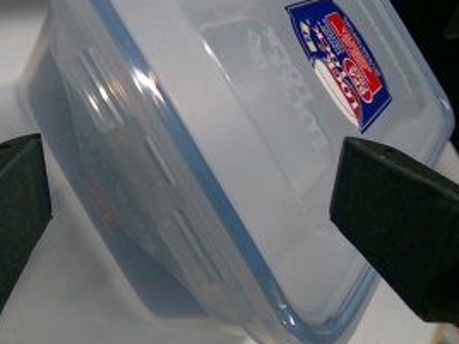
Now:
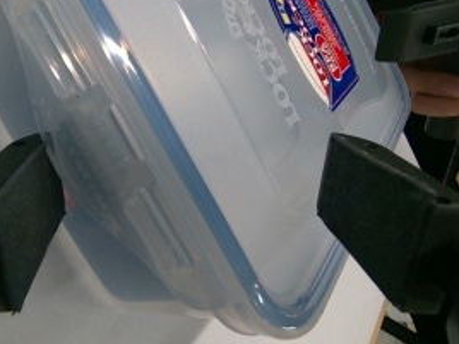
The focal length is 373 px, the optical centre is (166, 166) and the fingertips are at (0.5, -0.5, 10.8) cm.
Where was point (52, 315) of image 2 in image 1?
[93, 329]
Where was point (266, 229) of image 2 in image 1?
[295, 250]
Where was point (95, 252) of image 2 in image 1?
[134, 270]
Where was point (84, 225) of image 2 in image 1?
[125, 245]
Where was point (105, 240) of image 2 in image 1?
[144, 259]
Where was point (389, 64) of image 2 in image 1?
[428, 81]
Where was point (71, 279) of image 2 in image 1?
[111, 295]
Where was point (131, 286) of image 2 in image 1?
[168, 303]
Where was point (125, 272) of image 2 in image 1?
[164, 290]
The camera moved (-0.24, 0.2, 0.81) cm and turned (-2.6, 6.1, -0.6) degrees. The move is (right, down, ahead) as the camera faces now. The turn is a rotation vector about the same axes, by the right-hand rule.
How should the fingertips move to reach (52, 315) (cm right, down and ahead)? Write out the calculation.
Same point in image 1: (93, 329)
Lens distortion: small
Corrected for the turn = (93, 329) rotated by (2.6, -6.1, 0.6) degrees = (51, 312)
Disparity in y = 312 - 315 = -3 px, too small to triangulate
Estimated depth ≈ 11.7 cm
Right of the camera = (x - centre x) · depth / focal length = (52 - 166) · 11.7 / 373 = -3.6 cm
Down from the camera = (y - centre y) · depth / focal length = (315 - 166) · 11.7 / 373 = 4.7 cm
From the fingertips = (right, down, depth) - fingertips = (-3.6, 4.7, 11.7) - (0.5, -0.5, 10.8) = (-4.1, 5.2, 0.9) cm
Between the fingers? no
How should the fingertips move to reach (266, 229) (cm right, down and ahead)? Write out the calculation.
Same point in image 1: (295, 250)
Lens distortion: small
Corrected for the turn = (295, 250) rotated by (2.6, -6.1, 0.6) degrees = (250, 231)
Disparity in x = 250 - 266 = -16 px
Pixels from centre = 250 - 166 = 84 px
Depth = (focal length · move right - pixels from centre · move ahead) / disparity = (373 · (-0.24) - 84 · 0.81) / (-16) = (-89.52 - 68.04) / (-16) = -157.56 / (-16) = 9.8 cm
Right of the camera = (x - centre x) · depth / focal length = (266 - 166) · 9.8 / 373 = 2.6 cm
Down from the camera = (y - centre y) · depth / focal length = (229 - 166) · 9.8 / 373 = 1.7 cm
From the fingertips = (right, down, depth) - fingertips = (2.6, 1.7, 9.8) - (0.5, -0.5, 10.8) = (2.1, 2.2, -1.0) cm
Between the fingers? maybe
